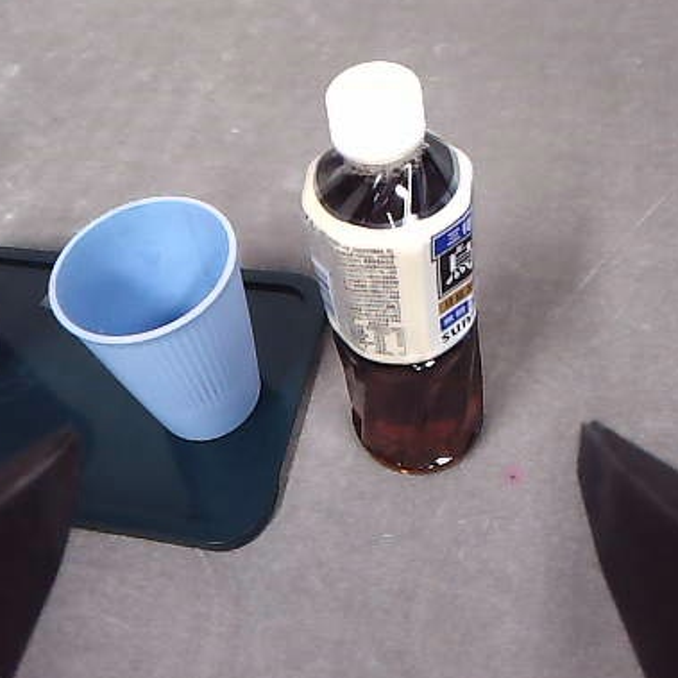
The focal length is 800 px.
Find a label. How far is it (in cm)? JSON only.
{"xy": [396, 287], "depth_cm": 27.8}
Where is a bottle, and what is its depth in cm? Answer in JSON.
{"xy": [389, 197], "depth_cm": 26.1}
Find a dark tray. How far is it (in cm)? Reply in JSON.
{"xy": [161, 485], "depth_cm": 39.5}
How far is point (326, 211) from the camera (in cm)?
27.1
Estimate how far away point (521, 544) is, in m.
0.358
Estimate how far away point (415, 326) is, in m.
0.295
